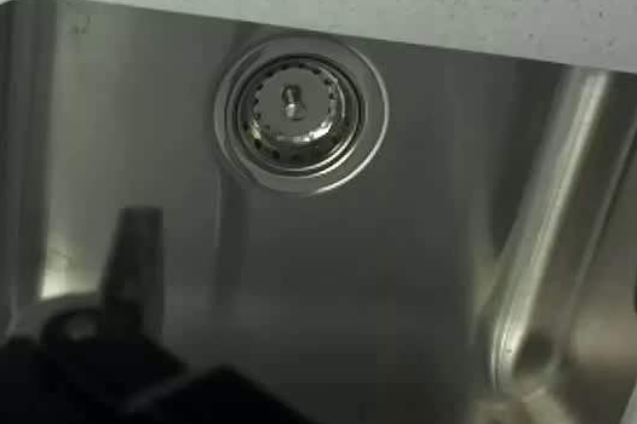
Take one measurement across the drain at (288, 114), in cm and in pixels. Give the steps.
Actual size ≈ 11.4 cm
Edges: (217, 114), (385, 114)
Size in the image = 385 - 217 = 168 px
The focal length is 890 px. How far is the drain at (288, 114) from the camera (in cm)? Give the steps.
Distance from the camera = focal length × actual size / size in the image = 890 × 11.4 / 168 = 60.4 cm
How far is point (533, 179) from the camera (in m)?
0.603
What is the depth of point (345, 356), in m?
0.639
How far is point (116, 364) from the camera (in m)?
0.109
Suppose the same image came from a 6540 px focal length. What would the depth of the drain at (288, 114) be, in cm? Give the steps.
Distance from the camera = focal length × actual size / size in the image = 6540 × 11.4 / 168 = 443.8 cm
